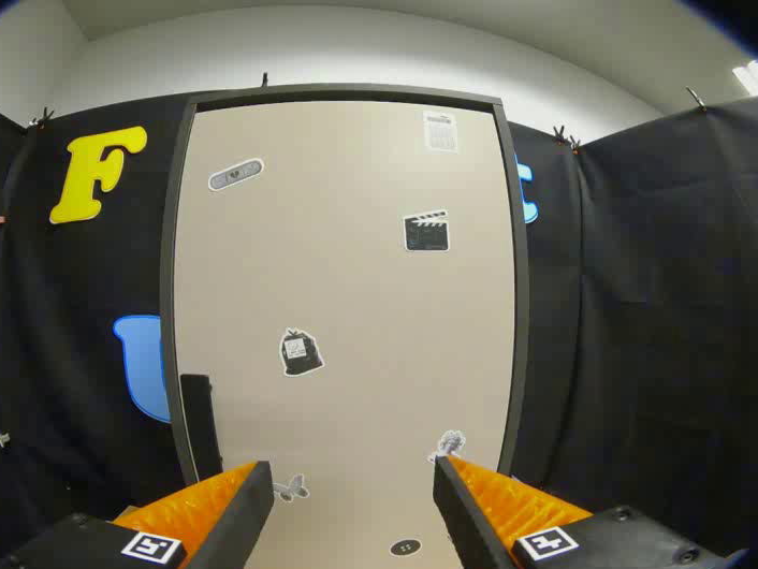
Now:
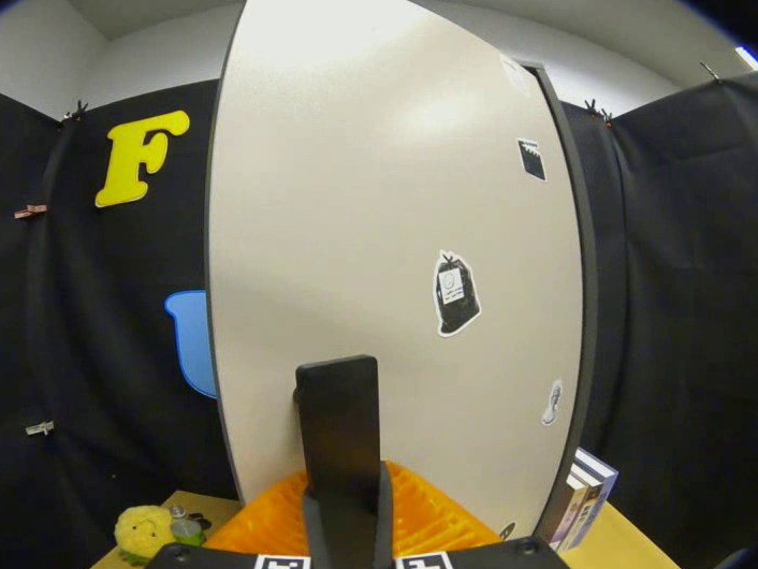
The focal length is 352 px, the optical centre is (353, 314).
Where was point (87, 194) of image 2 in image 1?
[43, 209]
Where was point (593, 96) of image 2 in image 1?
[563, 122]
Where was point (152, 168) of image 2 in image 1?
[107, 186]
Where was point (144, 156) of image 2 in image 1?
[100, 172]
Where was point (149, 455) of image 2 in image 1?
[100, 474]
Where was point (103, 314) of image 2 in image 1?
[54, 332]
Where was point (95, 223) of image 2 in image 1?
[47, 239]
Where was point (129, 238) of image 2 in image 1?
[78, 255]
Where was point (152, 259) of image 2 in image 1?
[101, 278]
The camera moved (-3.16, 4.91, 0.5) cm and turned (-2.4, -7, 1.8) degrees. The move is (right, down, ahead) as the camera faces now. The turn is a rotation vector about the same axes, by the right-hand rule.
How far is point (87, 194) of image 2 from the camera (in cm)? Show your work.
In image 1: (43, 209)
Lens distortion: too large to triangulate
Estimated depth ≈ 75.2 cm
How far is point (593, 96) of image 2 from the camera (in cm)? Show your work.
In image 1: (563, 122)
Lens distortion: too large to triangulate
Estimated depth ≈ 78.7 cm
